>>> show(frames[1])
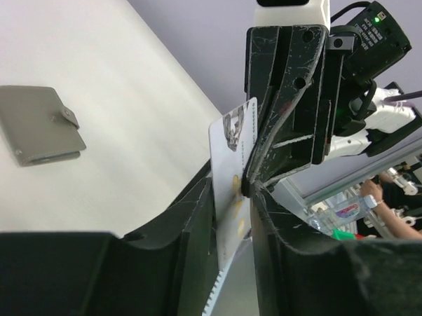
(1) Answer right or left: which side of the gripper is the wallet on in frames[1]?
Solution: left
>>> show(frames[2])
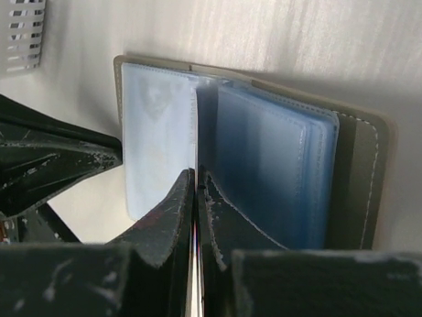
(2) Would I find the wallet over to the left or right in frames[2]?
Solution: right
